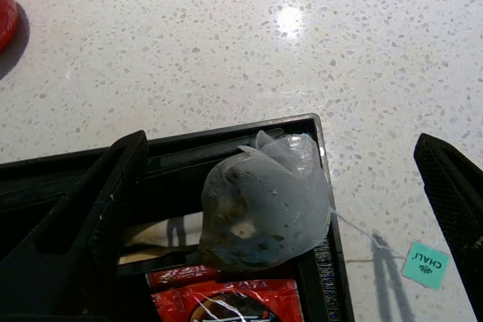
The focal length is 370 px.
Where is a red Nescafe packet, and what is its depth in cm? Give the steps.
Pixel: (236, 315)
Opposite edges: (159, 316), (301, 313)
Size in pixels = sqrt((301 - 159)^2 + (316 - 313)^2) = 142 px
Real size ≈ 6.5 cm
Depth = focal length * real size / size in pixels = 370 * 6.5 / 142 = 16.9 cm
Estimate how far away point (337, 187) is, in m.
0.226
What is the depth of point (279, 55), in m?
0.250
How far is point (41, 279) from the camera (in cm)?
7.0
